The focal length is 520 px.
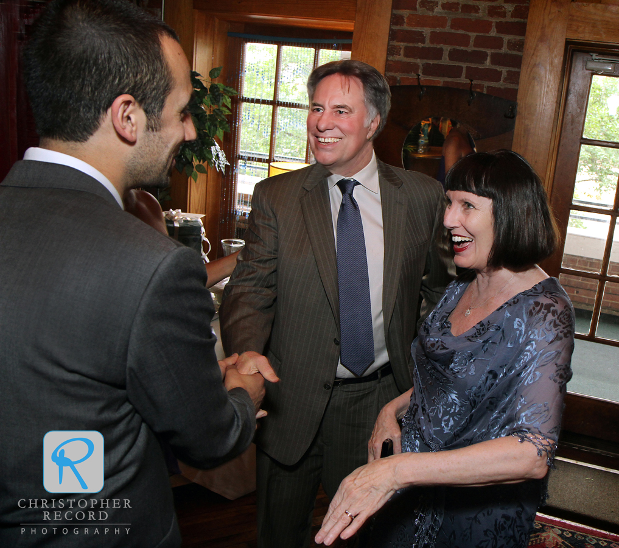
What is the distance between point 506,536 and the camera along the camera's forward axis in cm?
139

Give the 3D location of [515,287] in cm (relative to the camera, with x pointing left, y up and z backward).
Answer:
(-58, -4, -146)

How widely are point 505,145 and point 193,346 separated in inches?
116

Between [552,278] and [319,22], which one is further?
[319,22]

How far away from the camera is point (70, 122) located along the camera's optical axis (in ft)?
3.03

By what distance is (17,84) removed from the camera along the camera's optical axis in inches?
117

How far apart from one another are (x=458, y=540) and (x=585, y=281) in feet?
8.97

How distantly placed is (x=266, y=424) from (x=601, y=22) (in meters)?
3.09

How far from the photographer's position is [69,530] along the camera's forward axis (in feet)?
2.99

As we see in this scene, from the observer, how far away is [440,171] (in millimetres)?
3434

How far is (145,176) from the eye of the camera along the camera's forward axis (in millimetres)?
1020

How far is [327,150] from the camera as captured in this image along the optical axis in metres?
1.94

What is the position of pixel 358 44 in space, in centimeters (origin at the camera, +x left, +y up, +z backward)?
(-33, 153, -349)

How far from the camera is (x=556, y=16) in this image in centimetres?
317

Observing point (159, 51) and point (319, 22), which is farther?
point (319, 22)

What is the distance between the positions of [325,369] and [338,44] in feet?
12.2

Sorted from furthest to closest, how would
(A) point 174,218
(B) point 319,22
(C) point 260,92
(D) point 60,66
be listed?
(C) point 260,92
(B) point 319,22
(A) point 174,218
(D) point 60,66

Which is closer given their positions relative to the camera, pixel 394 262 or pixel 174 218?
pixel 394 262

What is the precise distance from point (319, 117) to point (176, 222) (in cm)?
139

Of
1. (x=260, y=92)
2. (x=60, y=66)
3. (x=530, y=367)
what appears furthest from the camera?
(x=260, y=92)

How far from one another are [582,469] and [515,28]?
9.36 feet

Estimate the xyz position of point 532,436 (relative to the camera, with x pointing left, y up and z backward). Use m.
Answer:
(-0.51, -0.37, -1.20)

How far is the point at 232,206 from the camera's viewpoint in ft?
17.4
